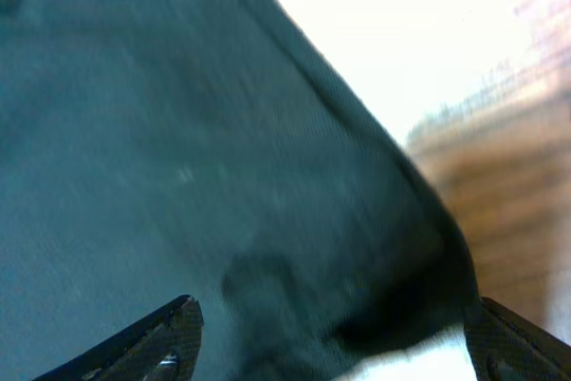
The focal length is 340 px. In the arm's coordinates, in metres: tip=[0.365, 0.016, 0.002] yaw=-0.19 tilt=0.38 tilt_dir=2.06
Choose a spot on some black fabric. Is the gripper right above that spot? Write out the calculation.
Black fabric: at (207, 179)
Going straight down, the gripper lands at: (342, 295)
Error right in the picture ≈ -0.048 m
Error up in the picture ≈ 0.034 m
Picture right, in the arm's axes = (cos(yaw), sin(yaw)) = (cos(-0.19), sin(-0.19)) = (0.982, -0.189)
Picture up, in the arm's axes = (-sin(yaw), cos(yaw)) = (0.189, 0.982)
Move = error right * picture right + error up * picture up = -0.048 * (0.982, -0.189) + 0.034 * (0.189, 0.982) = (-0.041, 0.042) m
New position = tip + move = (0.365, 0.016) + (-0.041, 0.042) = (0.324, 0.058) m
Distance to move = sqrt((-0.041)^2 + 0.042^2) = 0.059 m
Lined up (within 0.02 m)? 0.059 >= 0.02, so no
